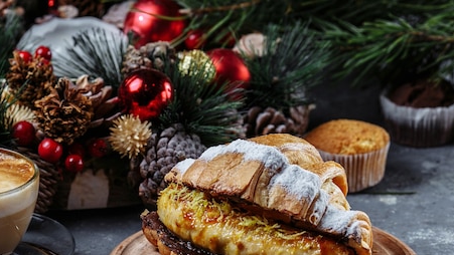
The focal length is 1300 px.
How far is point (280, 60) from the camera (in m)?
1.087
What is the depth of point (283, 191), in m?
0.845
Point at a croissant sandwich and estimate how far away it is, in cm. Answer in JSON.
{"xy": [263, 222], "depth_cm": 85.5}
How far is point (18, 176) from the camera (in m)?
0.909
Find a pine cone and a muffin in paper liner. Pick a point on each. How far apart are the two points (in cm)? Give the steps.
Pine cone: at (165, 159), depth ~ 98.8 cm
Muffin in paper liner: at (353, 150), depth ~ 106.9 cm
Gap in the image plane ~ 15.6 cm
Depth gap = 106.9 - 98.8 = 8.1 cm
Distance = sqrt(gap in the image plane**2 + depth gap**2) = sqrt(15.6**2 + 8.1**2) = 17.6 cm
